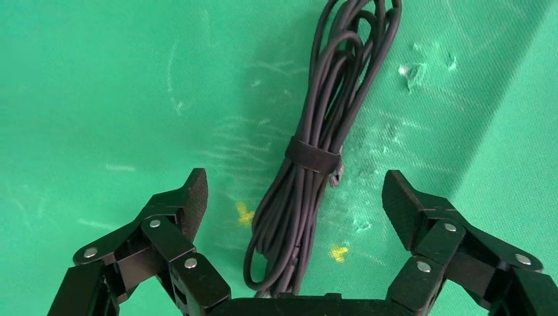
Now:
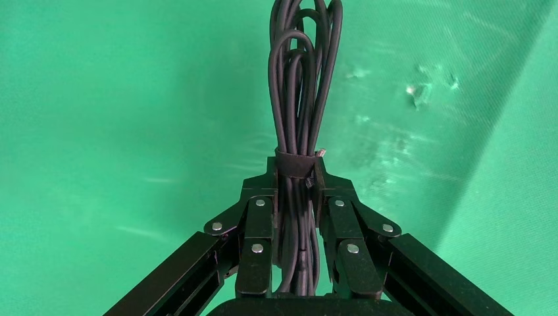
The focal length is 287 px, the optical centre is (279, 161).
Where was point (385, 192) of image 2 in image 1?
[373, 184]
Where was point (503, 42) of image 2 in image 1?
[508, 17]
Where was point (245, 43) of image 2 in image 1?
[218, 12]
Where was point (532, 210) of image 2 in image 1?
[531, 206]
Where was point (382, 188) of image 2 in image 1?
[370, 180]
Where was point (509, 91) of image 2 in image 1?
[512, 74]
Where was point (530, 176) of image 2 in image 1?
[531, 168]
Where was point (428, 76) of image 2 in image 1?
[424, 54]
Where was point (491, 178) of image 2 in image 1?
[488, 170]
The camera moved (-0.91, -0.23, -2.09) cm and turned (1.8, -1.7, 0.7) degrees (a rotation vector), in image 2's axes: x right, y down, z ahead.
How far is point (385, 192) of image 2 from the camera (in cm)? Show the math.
Match in image 1: (373, 184)
Lens distortion: small
With the camera's turn undone = (373, 184) rotated by (-1.8, 1.7, -0.7) degrees = (383, 192)
Disparity in x = 383 − 385 = -2 px, too small to triangulate
Depth ≈ 19.5 cm
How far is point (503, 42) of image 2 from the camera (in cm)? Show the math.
Match in image 1: (508, 17)
Lens distortion: small
With the camera's turn undone = (508, 17) rotated by (-1.8, 1.7, -0.7) degrees = (517, 22)
Disparity in y = 22 − 42 = -20 px
Pixels from centre = 22 − 161 = -139 px
Depth = (focal length × move down − pixels from centre × move ahead) ÷ disparity = (287 × (-0.23) − (-139) × (-2.09)) ÷ (-20) = (-66.01 − 290.51) ÷ (-20) = -356.52 ÷ (-20) = 17.8 cm
